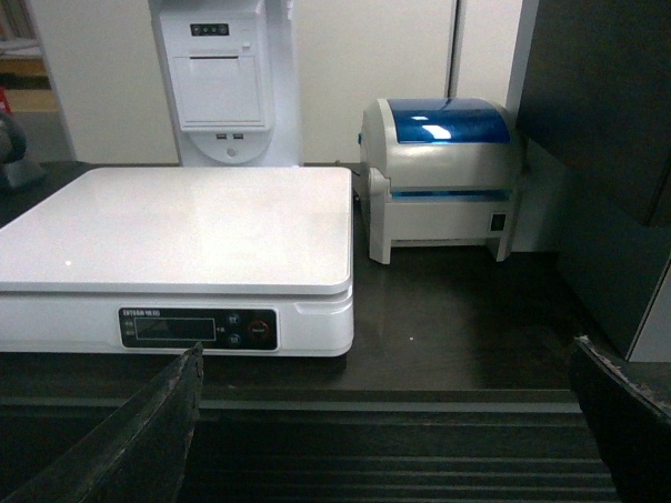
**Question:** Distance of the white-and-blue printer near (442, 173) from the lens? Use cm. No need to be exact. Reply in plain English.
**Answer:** Depth: 49 centimetres.

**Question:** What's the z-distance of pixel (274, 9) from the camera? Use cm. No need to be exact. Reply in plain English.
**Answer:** Around 57 centimetres.

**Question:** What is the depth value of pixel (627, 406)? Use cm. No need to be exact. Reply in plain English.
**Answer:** Its depth is about 8 centimetres.

